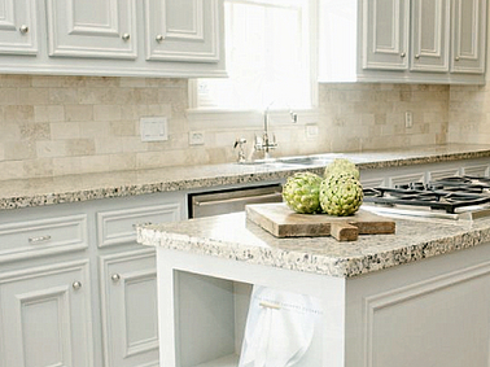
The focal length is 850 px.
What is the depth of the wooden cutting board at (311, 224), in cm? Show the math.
Opposite edges: (247, 219), (396, 226)
Physical span: about 37.5 cm
Span in pixels = sqrt((396 - 247)^2 + (226 - 219)^2) = 149 px
Distance = focal length * physical span / span in pixels = 850 * 37.5 / 149 = 213.9 cm
